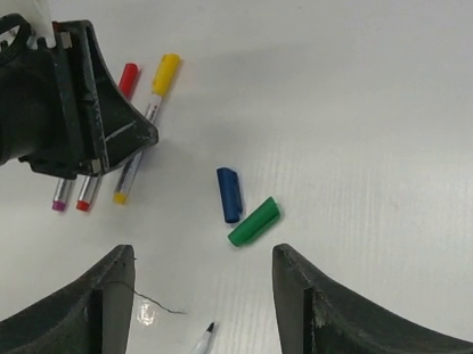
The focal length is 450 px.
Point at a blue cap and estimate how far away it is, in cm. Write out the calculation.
Pixel: (229, 188)
Opposite edges: (226, 168), (235, 223)
Size in the image = √((235 − 226)² + (223 − 168)²) = 56 px
Actual size ≈ 4.2 cm
Distance from the camera = focal length × actual size / size in the image = 450 × 4.2 / 56 = 33.8 cm
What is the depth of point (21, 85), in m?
0.26
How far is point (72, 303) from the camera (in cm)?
9.4
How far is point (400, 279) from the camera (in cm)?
26.4
